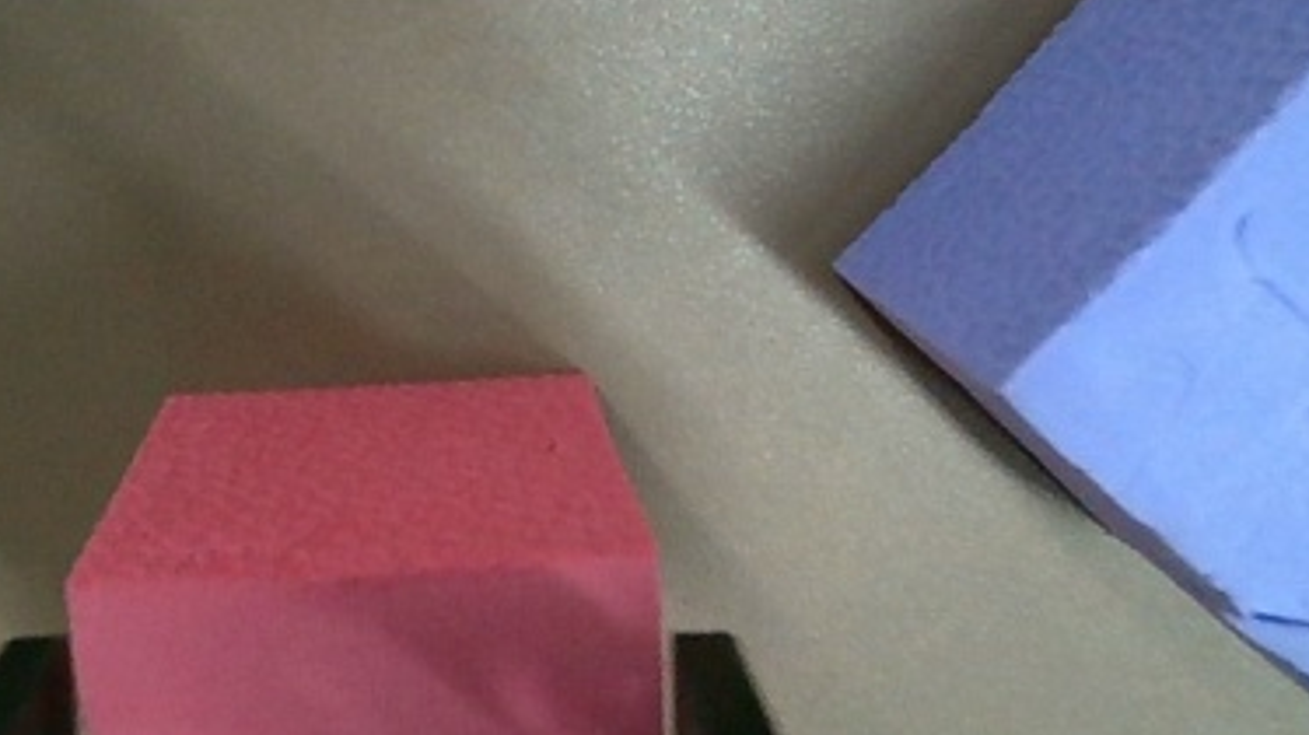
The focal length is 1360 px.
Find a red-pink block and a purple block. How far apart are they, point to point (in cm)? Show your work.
Red-pink block: at (365, 614), depth ≈ 13.5 cm
Purple block: at (1244, 253), depth ≈ 13.0 cm
Offset across the image ≈ 9.3 cm
Depth offset = 13.5 − 13.0 = 0.5 cm
Total distance = √(offset across the image² + depth offset²) = √(9.3² + 0.5²) = 9.3 cm
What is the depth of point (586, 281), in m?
0.189
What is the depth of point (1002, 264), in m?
0.149
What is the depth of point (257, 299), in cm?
18.8
